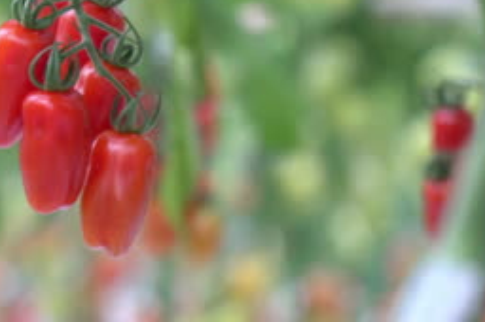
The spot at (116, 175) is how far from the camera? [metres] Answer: Approx. 0.533 metres.
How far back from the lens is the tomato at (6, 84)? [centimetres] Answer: Approx. 54.6 centimetres.
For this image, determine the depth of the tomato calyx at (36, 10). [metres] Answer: Approx. 0.542 metres.
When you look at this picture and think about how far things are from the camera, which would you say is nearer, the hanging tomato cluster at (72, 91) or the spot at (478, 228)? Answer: The spot at (478, 228).
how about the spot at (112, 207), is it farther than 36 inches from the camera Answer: No.
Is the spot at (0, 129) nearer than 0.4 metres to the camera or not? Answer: No.
